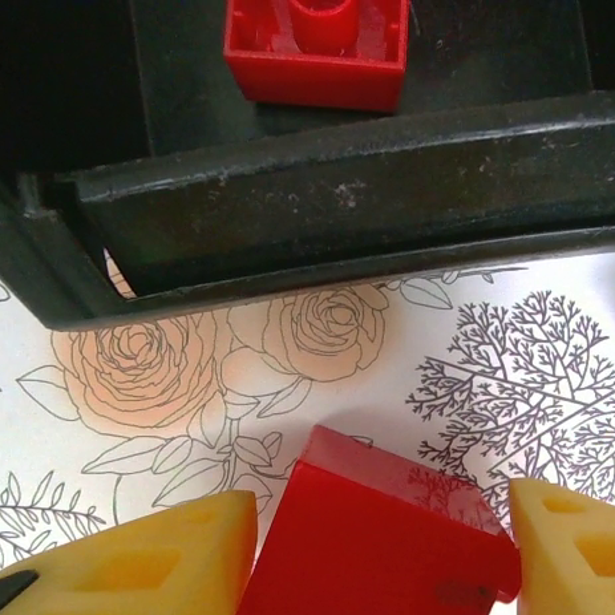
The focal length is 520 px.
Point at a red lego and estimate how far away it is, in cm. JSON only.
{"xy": [385, 547], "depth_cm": 8.3}
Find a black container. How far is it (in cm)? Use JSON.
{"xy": [557, 122], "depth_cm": 7.1}
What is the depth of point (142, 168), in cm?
7.0
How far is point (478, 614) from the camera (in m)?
0.084
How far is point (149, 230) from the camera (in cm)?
7.4
